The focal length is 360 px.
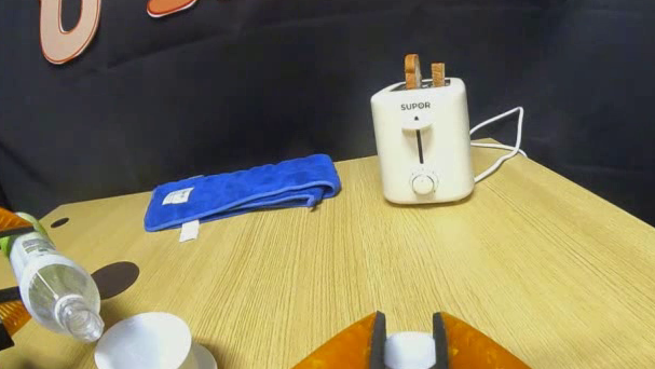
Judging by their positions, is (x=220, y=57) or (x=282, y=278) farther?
(x=220, y=57)

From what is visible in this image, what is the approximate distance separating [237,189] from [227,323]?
32.2 cm

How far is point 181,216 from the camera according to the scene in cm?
52.9

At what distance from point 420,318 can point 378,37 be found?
1.746 feet

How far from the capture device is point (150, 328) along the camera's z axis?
0.189 meters

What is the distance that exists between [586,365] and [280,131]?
0.632 metres

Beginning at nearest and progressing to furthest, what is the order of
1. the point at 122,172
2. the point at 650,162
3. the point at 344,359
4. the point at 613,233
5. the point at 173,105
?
1. the point at 344,359
2. the point at 613,233
3. the point at 650,162
4. the point at 173,105
5. the point at 122,172

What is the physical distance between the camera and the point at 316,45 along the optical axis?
581 millimetres

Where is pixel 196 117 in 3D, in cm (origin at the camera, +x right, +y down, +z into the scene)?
(-27.0, -14.7, 65.2)

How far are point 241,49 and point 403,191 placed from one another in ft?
1.381

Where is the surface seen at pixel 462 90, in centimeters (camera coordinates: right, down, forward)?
(16.5, -13.4, 39.0)

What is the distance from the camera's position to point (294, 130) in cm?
66.3

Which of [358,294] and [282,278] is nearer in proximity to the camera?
[358,294]

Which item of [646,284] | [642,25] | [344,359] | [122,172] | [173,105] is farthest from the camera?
[122,172]

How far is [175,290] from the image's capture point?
0.343m

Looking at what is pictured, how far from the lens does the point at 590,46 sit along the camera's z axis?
1.523 feet

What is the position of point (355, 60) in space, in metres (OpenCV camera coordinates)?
(0.044, -0.255, 0.592)

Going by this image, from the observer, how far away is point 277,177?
1.913 feet

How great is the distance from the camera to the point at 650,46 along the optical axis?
0.353m

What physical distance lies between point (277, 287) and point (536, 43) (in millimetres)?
664

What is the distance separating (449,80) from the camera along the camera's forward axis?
503mm

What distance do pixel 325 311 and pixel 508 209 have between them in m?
0.259

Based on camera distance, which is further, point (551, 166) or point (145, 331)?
point (551, 166)
